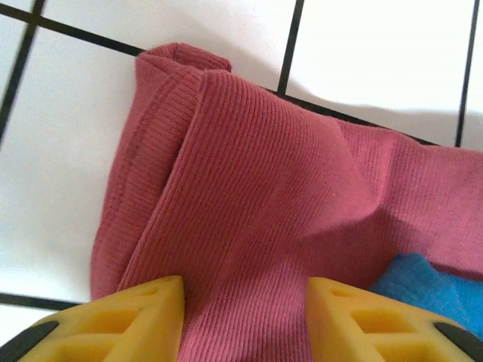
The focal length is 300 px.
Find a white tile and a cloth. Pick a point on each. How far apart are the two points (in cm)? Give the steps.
White tile: pixel (76, 93), depth ≈ 11.1 cm
Cloth: pixel (247, 194), depth ≈ 9.6 cm
Gap in the image plane ≈ 7.4 cm
Depth gap = 11.1 - 9.6 = 1.5 cm
Distance = sqrt(gap in the image plane^2 + depth gap^2) = sqrt(7.4^2 + 1.5^2) = 7.6 cm
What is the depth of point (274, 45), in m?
0.13
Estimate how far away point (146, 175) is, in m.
0.10
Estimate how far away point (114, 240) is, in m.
0.10
